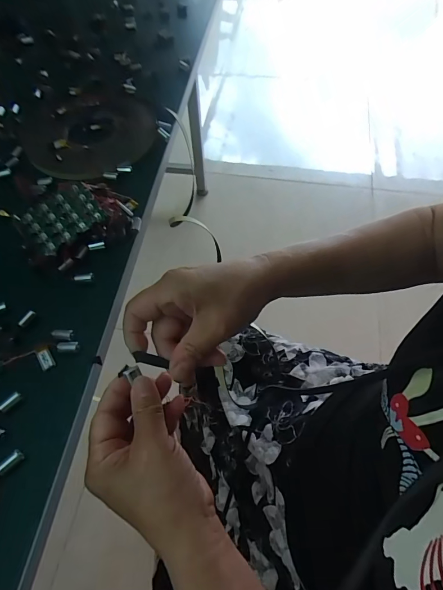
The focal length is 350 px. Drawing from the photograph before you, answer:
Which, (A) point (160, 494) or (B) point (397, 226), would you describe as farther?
(B) point (397, 226)

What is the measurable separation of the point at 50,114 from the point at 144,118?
0.142 meters

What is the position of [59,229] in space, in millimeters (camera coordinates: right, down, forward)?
(-180, -73, 390)

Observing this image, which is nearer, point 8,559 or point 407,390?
point 407,390

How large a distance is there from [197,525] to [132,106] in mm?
562

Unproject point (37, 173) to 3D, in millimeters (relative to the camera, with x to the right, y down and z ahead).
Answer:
(-251, -166, 478)

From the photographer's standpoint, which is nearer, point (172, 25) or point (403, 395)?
point (403, 395)

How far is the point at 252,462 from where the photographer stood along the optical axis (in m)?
0.451

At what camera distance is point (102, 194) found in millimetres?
427

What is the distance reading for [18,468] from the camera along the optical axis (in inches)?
11.77

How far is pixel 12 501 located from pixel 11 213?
323mm

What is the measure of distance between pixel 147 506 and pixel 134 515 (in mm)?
10

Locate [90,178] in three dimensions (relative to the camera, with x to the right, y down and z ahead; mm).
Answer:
(-179, -159, 480)

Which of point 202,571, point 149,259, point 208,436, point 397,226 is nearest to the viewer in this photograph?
point 202,571

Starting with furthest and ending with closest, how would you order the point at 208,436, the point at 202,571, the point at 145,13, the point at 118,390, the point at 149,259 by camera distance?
the point at 149,259 > the point at 145,13 > the point at 208,436 > the point at 118,390 > the point at 202,571

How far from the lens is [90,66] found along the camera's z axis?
61.2 cm

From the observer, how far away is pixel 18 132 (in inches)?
20.90

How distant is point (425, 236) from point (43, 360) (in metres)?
0.373

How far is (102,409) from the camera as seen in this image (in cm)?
24.6

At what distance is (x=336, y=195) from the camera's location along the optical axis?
4.668ft

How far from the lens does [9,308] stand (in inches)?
14.85

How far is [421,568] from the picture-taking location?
0.502ft

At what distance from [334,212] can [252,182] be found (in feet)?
1.195
